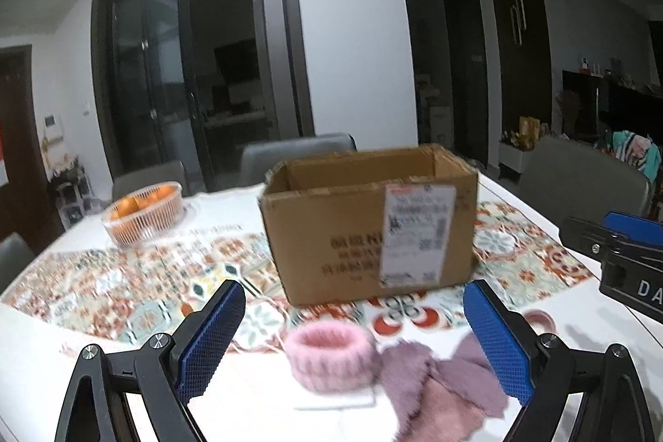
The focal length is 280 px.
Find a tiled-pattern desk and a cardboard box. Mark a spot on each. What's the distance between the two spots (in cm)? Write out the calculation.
Tiled-pattern desk: pixel (127, 305), depth ~ 33.2 cm
Cardboard box: pixel (371, 222), depth ~ 28.5 cm
Offset in the image plane ~ 41.7 cm
Depth offset = 33.2 - 28.5 = 4.7 cm
Total distance = sqrt(offset in the image plane**2 + depth offset**2) = sqrt(41.7**2 + 4.7**2) = 42.0 cm
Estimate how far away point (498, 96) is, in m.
2.277
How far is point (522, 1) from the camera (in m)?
1.746
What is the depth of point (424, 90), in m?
3.543
